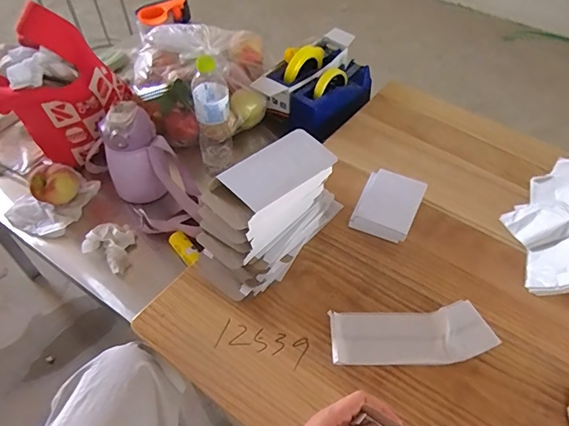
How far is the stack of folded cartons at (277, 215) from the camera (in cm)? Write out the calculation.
Edges: (321, 142), (206, 279)
Actual size ≈ 26.8 cm
Size in pixels = sqrt((321 - 206)^2 + (279 - 142)^2) = 179 px
Focal length ≈ 440 px
Depth = focal length * actual size / size in pixels = 440 * 26.8 / 179 = 65.9 cm
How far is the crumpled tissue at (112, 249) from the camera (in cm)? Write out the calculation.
Edges: (85, 234), (130, 265)
Actual size ≈ 9.6 cm
Size in pixels = sqrt((130 - 85)^2 + (265 - 234)^2) = 55 px
Depth = focal length * actual size / size in pixels = 440 * 9.6 / 55 = 76.8 cm
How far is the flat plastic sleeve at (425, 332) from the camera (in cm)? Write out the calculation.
Edges: (332, 353), (499, 338)
Actual size ≈ 23.6 cm
Size in pixels = sqrt((499 - 332)^2 + (353 - 338)^2) = 168 px
Depth = focal length * actual size / size in pixels = 440 * 23.6 / 168 = 61.8 cm
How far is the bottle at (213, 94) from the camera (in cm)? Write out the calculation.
Edges: (203, 54), (216, 125)
Actual size ≈ 12.9 cm
Size in pixels = sqrt((216 - 203)^2 + (125 - 54)^2) = 72 px
Depth = focal length * actual size / size in pixels = 440 * 12.9 / 72 = 78.8 cm
